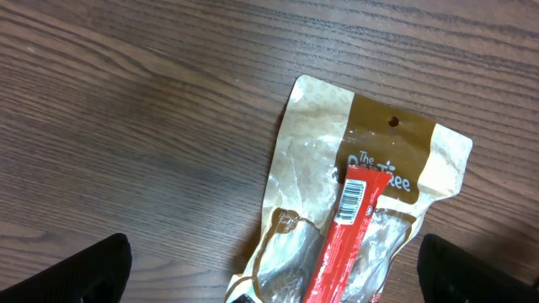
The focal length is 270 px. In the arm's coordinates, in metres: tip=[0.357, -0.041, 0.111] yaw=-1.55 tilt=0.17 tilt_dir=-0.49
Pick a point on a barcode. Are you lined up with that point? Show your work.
Barcode: pixel (354, 186)
Spot straight below the gripper: (256, 149)
Gap right in the image ≈ 0.067 m
Gap up in the image ≈ -0.018 m
Image right, in the arm's axes = (cos(yaw), sin(yaw)) = (cos(-1.55), sin(-1.55)) = (0.021, -1.000)
Image up, in the arm's axes = (-sin(yaw), cos(yaw)) = (1.000, 0.021)
Move = gap right · image right + gap up · image up = 0.067 · (0.021, -1.000) + (-0.018) · (1.000, 0.021) = (-0.017, -0.067) m
Target = tip + move = (0.357, -0.041) + (-0.017, -0.067) = (0.340, -0.108) m
Distance to move = √((-0.017)² + (-0.067)²) = 0.069 m
Lined up (within 0.02 m)? 0.069 ≥ 0.02, so no
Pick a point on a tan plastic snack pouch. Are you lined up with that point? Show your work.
Tan plastic snack pouch: pixel (343, 130)
Spot straight below the gripper: (256, 149)
Gap right in the image ≈ 0.062 m
Gap up in the image ≈ 0.017 m
Image right, in the arm's axes = (cos(yaw), sin(yaw)) = (cos(-1.55), sin(-1.55)) = (0.021, -1.000)
Image up, in the arm's axes = (-sin(yaw), cos(yaw)) = (1.000, 0.021)
Move = gap right · image right + gap up · image up = 0.062 · (0.021, -1.000) + 0.017 · (1.000, 0.021) = (0.018, -0.062) m
Target = tip + move = (0.357, -0.041) + (0.018, -0.062) = (0.375, -0.103) m
Distance to move = √(0.018² + (-0.062)²) = 0.065 m
Lined up (within 0.02 m)? 0.065 ≥ 0.02, so no
